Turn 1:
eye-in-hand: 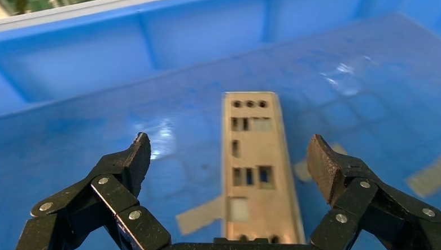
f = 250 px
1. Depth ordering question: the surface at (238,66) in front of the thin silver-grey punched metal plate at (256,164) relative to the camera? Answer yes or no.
no
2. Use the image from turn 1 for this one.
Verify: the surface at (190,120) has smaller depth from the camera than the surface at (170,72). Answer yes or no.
yes
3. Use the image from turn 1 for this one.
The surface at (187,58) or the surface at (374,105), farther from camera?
surface at (187,58)
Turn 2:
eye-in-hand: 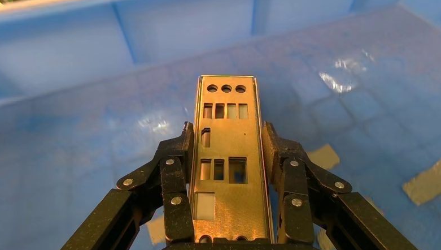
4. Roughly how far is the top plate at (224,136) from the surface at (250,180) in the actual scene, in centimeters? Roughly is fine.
3
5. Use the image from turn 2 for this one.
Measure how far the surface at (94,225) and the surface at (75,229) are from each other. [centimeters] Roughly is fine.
9
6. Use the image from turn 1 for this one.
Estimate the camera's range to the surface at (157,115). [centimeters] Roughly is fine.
22
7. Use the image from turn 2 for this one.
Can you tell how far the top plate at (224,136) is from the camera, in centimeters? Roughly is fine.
16
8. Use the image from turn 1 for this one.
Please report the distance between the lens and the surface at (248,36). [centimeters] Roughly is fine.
26
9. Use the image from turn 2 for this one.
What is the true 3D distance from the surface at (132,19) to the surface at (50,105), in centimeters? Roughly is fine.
10
